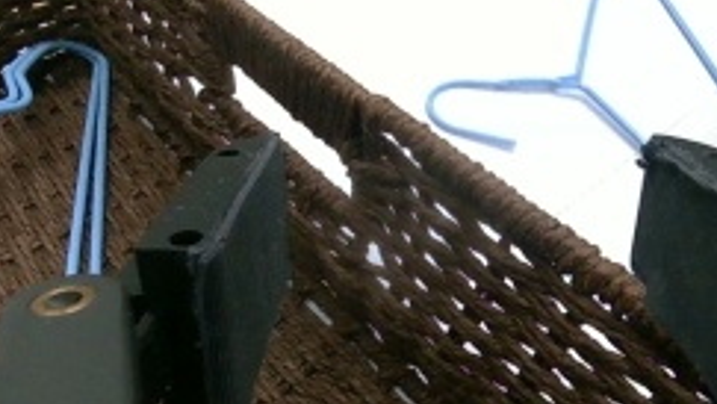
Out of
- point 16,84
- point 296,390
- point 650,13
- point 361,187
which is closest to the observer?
point 361,187

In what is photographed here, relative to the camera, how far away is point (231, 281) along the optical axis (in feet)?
0.28

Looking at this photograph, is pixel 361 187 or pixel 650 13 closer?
pixel 361 187

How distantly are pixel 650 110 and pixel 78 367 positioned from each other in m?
0.38

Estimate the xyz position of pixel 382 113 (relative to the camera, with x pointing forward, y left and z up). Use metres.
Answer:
(0.190, -0.007, 0.026)

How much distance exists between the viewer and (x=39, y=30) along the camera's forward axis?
360mm

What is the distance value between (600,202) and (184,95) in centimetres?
20.9

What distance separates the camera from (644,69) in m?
0.41

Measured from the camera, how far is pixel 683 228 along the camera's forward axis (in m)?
0.10

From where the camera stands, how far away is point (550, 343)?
6.63 inches

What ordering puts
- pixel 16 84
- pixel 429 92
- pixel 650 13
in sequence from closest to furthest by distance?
1. pixel 16 84
2. pixel 429 92
3. pixel 650 13

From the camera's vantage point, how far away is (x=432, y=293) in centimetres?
20.4

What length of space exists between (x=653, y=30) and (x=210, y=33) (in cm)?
33.0

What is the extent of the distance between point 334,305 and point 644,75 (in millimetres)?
270

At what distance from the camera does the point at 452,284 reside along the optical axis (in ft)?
0.64

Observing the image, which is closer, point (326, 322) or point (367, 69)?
point (326, 322)

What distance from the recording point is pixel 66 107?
35.2 centimetres

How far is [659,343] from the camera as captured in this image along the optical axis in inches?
5.47

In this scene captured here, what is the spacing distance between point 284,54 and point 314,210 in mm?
59

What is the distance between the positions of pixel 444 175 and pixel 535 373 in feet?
0.20

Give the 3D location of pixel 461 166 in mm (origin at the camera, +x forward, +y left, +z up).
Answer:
(172, -28, 9)

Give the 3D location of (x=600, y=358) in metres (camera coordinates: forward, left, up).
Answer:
(0.156, -0.062, -0.040)

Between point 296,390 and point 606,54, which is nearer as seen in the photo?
point 296,390
